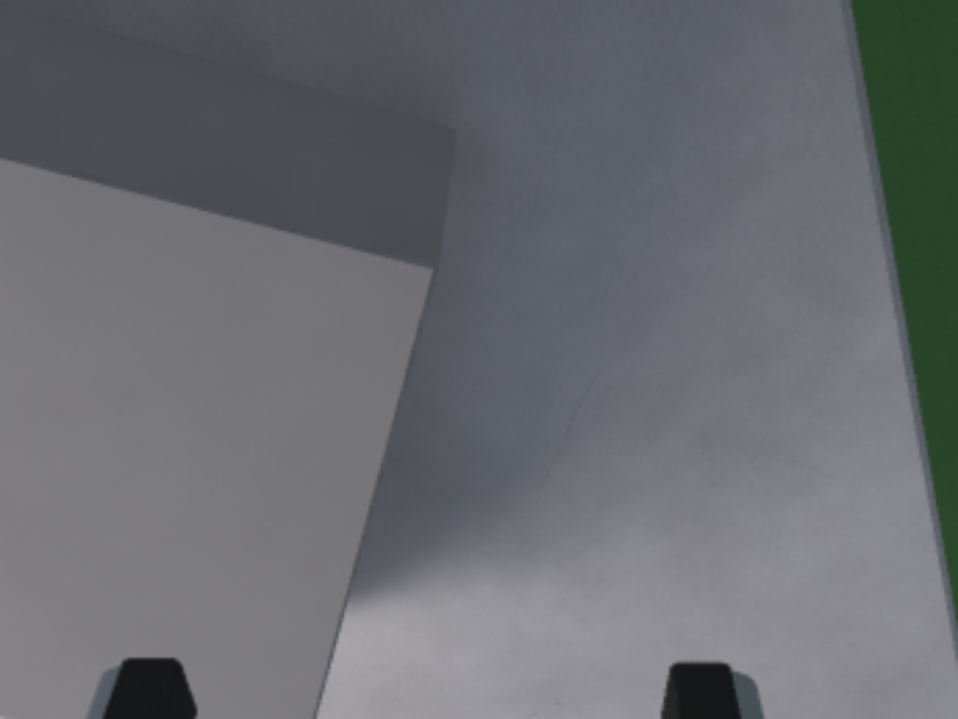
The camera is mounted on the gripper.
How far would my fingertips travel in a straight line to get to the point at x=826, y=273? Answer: My estimate: 125 millimeters.
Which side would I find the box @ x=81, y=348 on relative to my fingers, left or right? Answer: Left, as far as I can tell.
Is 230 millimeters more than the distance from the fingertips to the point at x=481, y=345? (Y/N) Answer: Y
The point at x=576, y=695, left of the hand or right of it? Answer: From what I can see, right.
